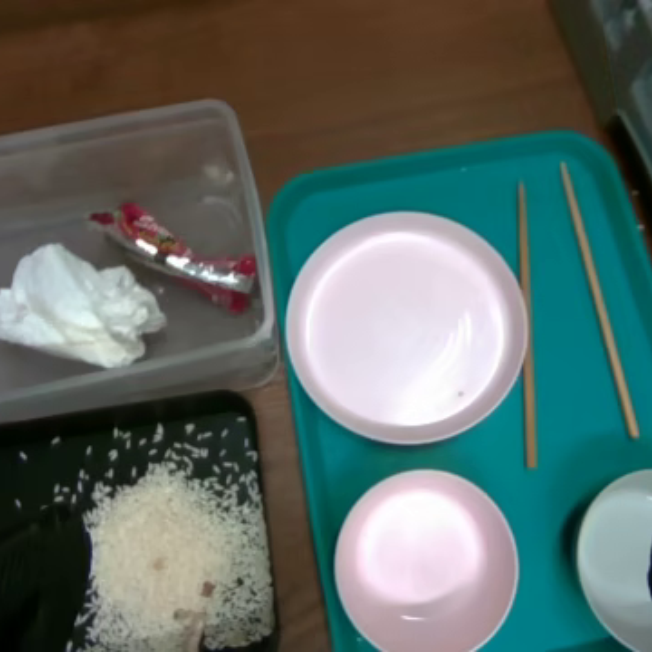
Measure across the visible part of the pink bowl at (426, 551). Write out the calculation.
Physical span ≈ 12.0 cm
Edge pixels: (335, 560), (517, 560)
Apparent span = 517 - 335 = 182 px
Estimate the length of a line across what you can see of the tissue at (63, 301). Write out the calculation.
Physical span ≈ 7.2 cm
Edge pixels: (50, 351), (75, 257)
Apparent span = sqrt((75 - 50)^2 + (351 - 257)^2) = 97 px
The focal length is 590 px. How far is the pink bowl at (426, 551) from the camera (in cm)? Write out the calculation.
Distance from the camera = focal length * physical span / apparent span = 590 * 12.0 / 182 = 38.9 cm
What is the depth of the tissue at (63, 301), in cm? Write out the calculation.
Distance from the camera = focal length * physical span / apparent span = 590 * 7.2 / 97 = 43.8 cm
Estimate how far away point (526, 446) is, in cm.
44.8
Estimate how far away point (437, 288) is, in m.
0.479
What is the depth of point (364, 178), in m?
0.503
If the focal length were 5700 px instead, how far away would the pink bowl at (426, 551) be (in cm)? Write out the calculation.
Distance from the camera = focal length * physical span / apparent span = 5700 * 12.0 / 182 = 375.8 cm
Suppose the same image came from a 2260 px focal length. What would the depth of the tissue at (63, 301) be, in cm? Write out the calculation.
Distance from the camera = focal length * physical span / apparent span = 2260 * 7.2 / 97 = 167.8 cm
